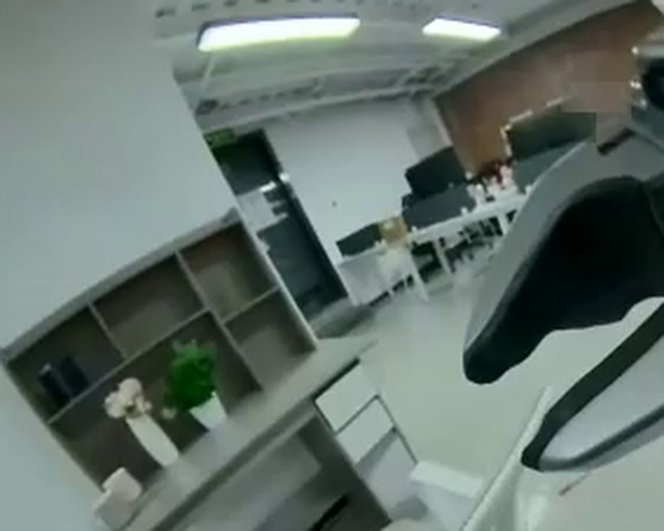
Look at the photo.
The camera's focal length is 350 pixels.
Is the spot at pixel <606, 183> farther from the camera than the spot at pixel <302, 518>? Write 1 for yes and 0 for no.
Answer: 0
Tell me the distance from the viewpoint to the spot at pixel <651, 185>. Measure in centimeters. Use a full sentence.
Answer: In this image, the depth of the spot at pixel <651, 185> is roughly 9.1cm.
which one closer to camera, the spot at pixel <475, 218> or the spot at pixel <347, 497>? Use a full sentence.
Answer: Between the spot at pixel <475, 218> and the spot at pixel <347, 497>, the one closer to the camera is the spot at pixel <347, 497>.
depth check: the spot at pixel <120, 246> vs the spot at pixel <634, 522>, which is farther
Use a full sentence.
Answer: Out of the spot at pixel <120, 246> and the spot at pixel <634, 522>, the one further from the camera is the spot at pixel <120, 246>.
